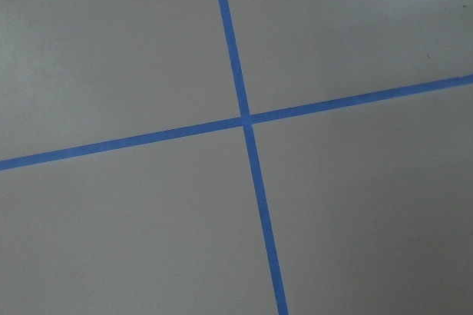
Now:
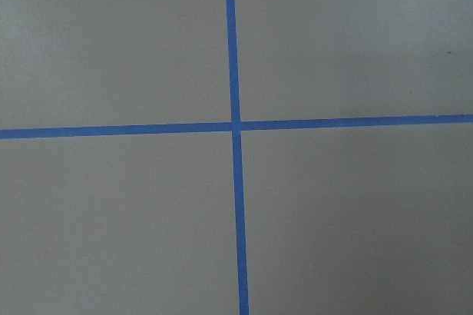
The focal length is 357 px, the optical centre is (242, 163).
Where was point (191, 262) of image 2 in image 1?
[220, 268]
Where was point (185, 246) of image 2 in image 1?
[211, 252]
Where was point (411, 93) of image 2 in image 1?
[428, 56]
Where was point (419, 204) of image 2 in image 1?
[455, 174]
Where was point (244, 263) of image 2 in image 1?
[276, 263]
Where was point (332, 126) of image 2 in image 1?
[349, 104]
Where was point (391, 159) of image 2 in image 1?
[418, 130]
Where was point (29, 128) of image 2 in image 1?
[36, 154]
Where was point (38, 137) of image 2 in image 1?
[45, 161]
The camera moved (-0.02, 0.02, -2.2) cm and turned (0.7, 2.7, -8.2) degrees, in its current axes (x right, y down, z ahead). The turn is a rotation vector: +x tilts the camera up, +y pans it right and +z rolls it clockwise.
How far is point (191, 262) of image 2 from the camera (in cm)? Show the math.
In image 1: (220, 268)
Lens distortion: small
With the camera's turn undone = (220, 268) rotated by (-0.7, -2.7, 8.2) degrees = (188, 268)
Parallax in y = 268 - 262 = 6 px, too small to triangulate
Depth by eye ≈ 38.8 cm
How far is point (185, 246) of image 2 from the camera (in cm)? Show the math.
In image 1: (211, 252)
Lens distortion: small
With the camera's turn undone = (211, 252) rotated by (-0.7, -2.7, 8.2) degrees = (181, 251)
Parallax in y = 251 - 246 = 5 px, too small to triangulate
Depth by eye ≈ 38.9 cm
